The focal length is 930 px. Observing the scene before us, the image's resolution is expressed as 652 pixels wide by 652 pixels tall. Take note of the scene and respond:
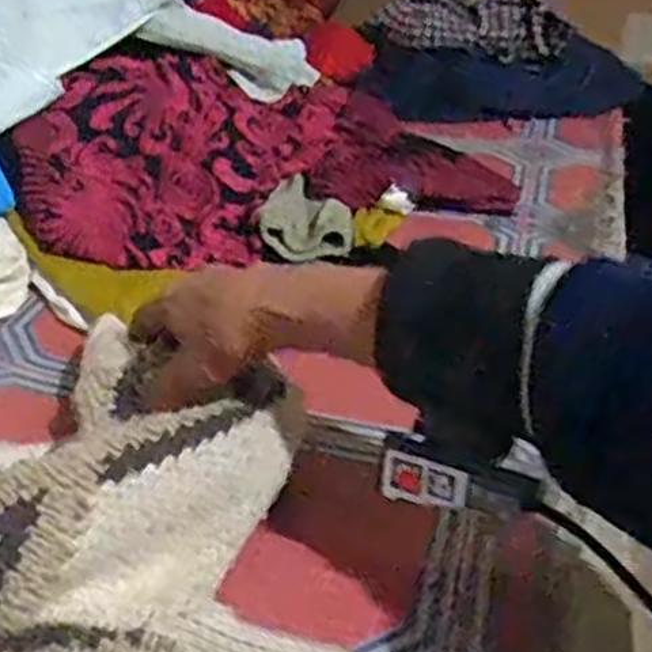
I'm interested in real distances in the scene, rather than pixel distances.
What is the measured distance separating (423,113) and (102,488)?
870 millimetres

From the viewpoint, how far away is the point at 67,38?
764 millimetres

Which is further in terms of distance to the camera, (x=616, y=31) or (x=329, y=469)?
(x=616, y=31)

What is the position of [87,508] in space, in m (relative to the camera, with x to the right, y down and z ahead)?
(-0.105, 0.081, 0.408)

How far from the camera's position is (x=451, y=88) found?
1.160 meters

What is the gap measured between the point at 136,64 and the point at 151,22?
5.8 centimetres

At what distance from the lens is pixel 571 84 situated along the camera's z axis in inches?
43.80

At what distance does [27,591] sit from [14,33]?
0.524 metres

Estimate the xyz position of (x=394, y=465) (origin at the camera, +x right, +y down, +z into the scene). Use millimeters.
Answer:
(30, 63, 433)

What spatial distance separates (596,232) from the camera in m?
0.825

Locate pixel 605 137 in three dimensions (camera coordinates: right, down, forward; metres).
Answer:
(0.300, -0.205, 1.041)

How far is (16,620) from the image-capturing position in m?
0.388

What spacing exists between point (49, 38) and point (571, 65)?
624 millimetres

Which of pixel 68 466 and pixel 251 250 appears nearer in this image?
pixel 68 466

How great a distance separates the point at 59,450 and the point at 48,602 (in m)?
0.065

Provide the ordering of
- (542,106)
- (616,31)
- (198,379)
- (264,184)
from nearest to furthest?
(198,379) < (264,184) < (542,106) < (616,31)

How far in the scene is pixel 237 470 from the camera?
17.85 inches

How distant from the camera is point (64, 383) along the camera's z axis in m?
0.594

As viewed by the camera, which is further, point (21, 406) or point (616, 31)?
point (616, 31)

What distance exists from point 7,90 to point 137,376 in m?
0.308

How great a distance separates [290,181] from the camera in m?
0.798

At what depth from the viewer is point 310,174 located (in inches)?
32.02

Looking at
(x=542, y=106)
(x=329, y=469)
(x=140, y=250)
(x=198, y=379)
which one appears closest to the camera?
(x=198, y=379)
